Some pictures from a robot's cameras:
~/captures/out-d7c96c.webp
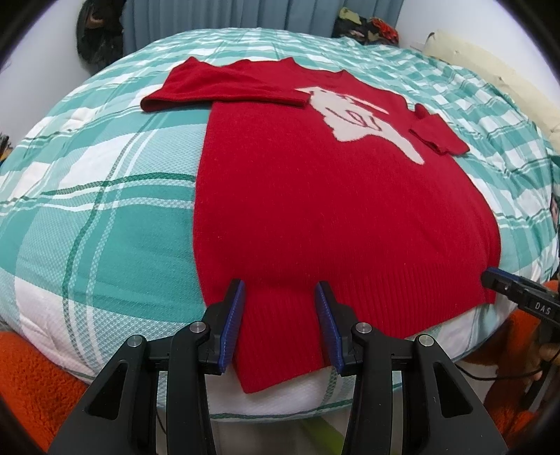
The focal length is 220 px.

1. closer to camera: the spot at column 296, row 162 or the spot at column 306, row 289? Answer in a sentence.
Pretty sure it's the spot at column 306, row 289.
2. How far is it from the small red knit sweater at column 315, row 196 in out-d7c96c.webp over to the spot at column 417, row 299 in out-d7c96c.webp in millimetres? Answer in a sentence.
My estimate is 96mm.
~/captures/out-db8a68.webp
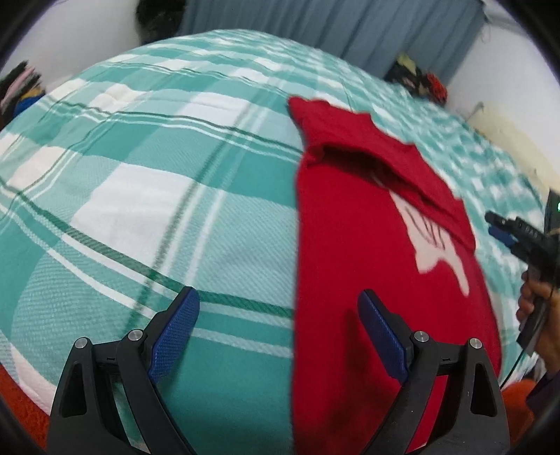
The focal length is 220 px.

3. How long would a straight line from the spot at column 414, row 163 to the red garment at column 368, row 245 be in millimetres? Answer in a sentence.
It's about 294mm.
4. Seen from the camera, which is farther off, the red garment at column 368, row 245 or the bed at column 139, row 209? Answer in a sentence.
That's the red garment.
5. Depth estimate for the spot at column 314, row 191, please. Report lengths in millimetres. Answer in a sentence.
The depth is 172mm.
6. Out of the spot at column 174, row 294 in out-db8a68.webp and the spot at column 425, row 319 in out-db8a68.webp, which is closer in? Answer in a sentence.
The nearer one is the spot at column 174, row 294 in out-db8a68.webp.
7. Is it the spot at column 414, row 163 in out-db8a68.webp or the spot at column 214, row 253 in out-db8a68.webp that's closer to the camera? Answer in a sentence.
The nearer one is the spot at column 214, row 253 in out-db8a68.webp.
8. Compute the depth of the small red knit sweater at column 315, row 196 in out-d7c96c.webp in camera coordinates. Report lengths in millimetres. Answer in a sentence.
The depth is 138mm.
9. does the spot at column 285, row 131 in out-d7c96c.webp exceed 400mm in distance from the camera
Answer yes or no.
no
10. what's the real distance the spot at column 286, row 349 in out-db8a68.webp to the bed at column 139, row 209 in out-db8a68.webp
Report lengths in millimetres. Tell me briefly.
roughly 123mm
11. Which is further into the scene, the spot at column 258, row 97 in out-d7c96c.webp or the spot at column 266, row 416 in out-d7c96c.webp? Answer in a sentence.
The farther one is the spot at column 258, row 97 in out-d7c96c.webp.
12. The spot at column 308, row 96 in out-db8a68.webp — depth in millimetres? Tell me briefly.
335mm.
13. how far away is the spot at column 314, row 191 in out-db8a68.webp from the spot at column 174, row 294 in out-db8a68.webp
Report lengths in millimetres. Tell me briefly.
Roughly 128mm.
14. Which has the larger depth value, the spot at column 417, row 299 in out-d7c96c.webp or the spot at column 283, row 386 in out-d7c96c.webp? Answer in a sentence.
It's the spot at column 417, row 299 in out-d7c96c.webp.
